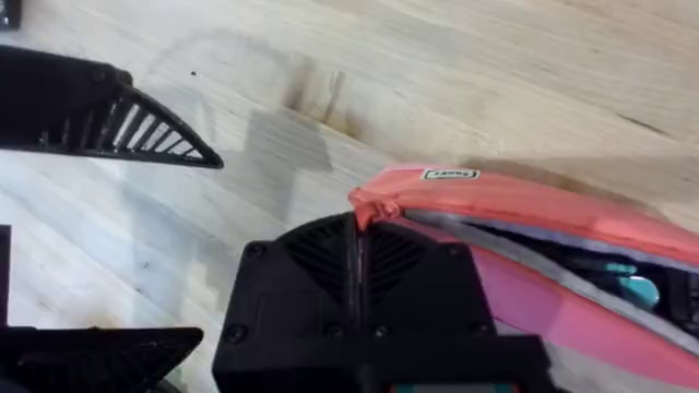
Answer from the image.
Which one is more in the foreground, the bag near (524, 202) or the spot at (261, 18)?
The bag near (524, 202)

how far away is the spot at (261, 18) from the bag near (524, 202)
10.8 inches

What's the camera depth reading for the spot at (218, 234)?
14.5 inches

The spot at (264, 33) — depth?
13.9 inches

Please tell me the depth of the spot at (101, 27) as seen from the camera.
16.3 inches

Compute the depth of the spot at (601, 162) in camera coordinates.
10.7 inches

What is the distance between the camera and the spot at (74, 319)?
16.6 inches

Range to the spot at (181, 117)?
15.0 inches

